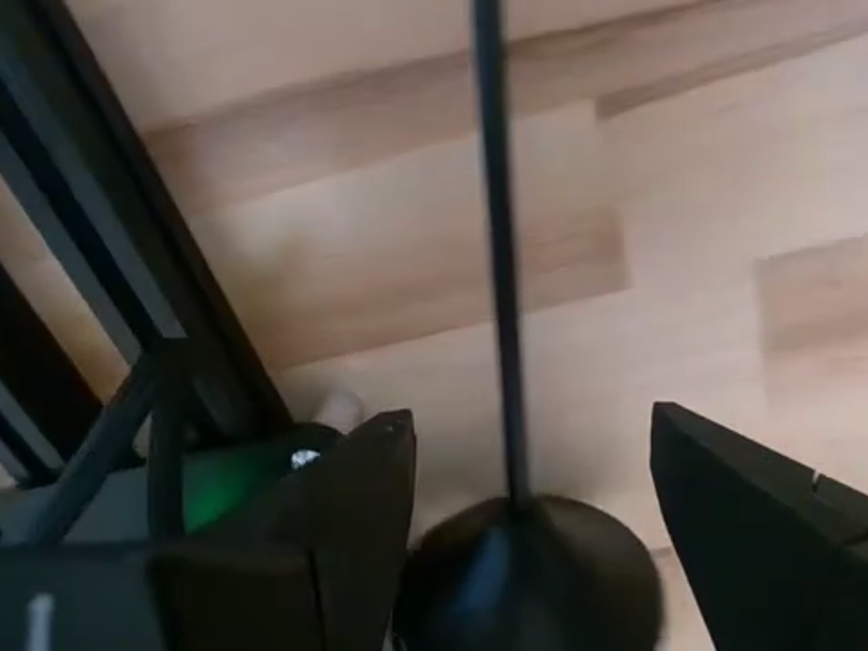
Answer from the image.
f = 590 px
To center the black frame rails @ (64, 235) on the tool axis, the gripper moves 104 millimeters to the left and 31 millimeters up.
Measured along the approach axis, the fingertips are short of the black frame rails @ (64, 235) by 32 millimeters.
